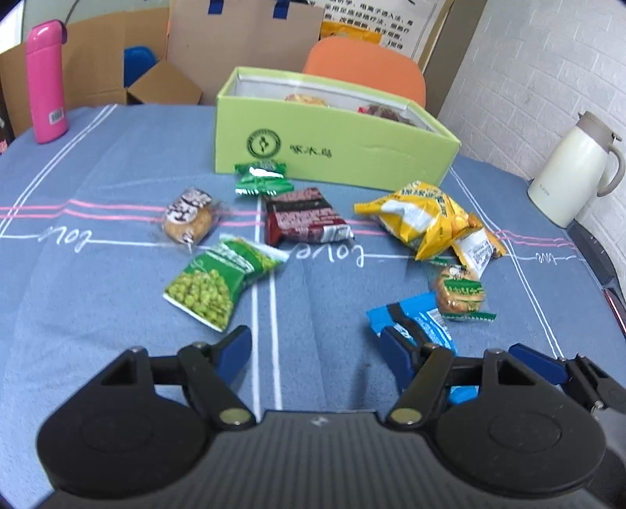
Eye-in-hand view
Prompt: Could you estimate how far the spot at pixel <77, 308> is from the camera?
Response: The distance between the lens and the spot at pixel <77, 308> is 15.4 cm.

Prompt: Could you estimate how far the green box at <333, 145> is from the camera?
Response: The distance between the lens and the green box at <333, 145> is 29.3 cm.

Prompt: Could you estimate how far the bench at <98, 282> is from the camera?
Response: The distance between the lens and the bench at <98, 282> is 17.4 cm.

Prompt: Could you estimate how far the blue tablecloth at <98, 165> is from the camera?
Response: The distance between the lens and the blue tablecloth at <98, 165> is 25.8 cm.

